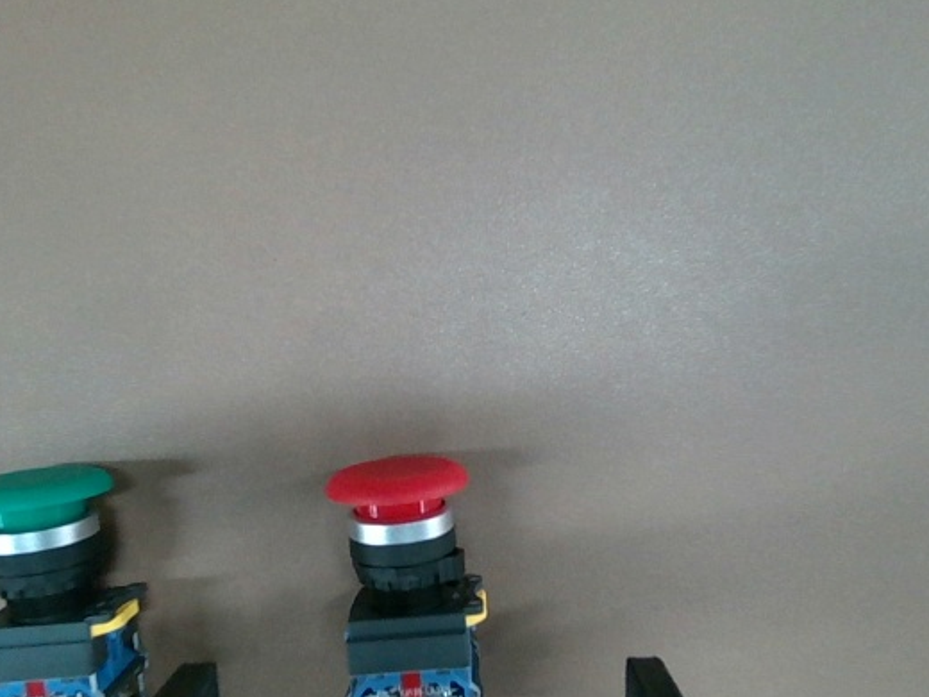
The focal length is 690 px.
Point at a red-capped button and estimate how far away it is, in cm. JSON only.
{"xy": [402, 488], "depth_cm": 18.1}
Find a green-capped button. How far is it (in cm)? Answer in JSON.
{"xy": [33, 499], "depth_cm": 18.0}
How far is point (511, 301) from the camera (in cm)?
20.5
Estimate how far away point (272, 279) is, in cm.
20.3
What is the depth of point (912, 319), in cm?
20.6
